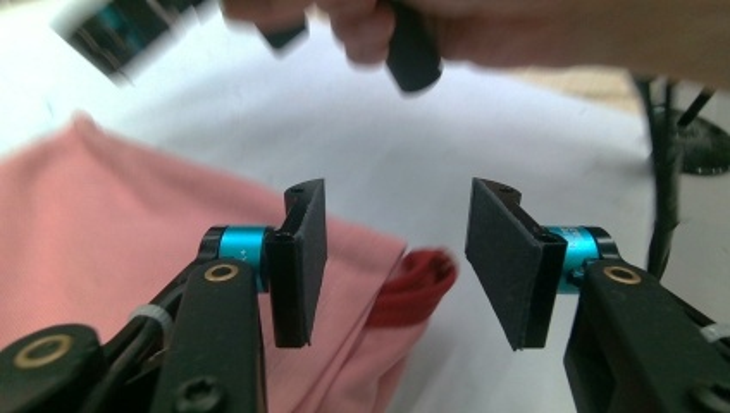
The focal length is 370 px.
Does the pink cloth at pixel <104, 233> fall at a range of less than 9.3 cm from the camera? no
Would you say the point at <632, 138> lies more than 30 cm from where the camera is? no
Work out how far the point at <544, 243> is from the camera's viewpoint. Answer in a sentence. Measured from the camera, the point at <544, 243> is 7.1 cm away.
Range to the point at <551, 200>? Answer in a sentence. In this image, the depth of the point at <551, 200> is roughly 18.0 cm.
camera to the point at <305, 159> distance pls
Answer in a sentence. From the viewpoint of this photo, the point at <305, 159> is 19.6 cm away.
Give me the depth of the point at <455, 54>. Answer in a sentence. Along the camera's viewing axis, the point at <455, 54> is 18.8 cm out.
